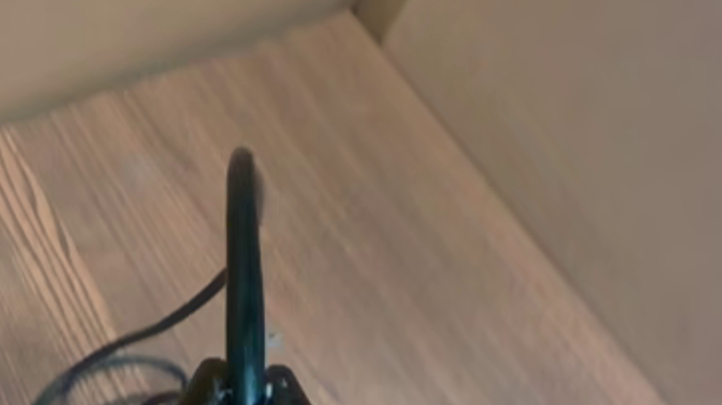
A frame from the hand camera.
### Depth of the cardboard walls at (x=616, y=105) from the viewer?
54.4 cm

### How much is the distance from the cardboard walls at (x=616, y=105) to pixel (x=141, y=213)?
38.6 cm

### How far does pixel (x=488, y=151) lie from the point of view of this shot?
65.7 cm

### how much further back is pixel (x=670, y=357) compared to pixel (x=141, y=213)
9.0 cm

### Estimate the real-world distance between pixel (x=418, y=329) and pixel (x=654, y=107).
25.0 cm

